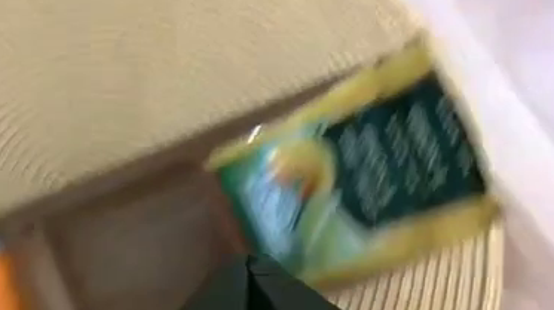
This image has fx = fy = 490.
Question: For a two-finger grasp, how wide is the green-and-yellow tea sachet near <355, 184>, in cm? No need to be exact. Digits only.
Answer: 10

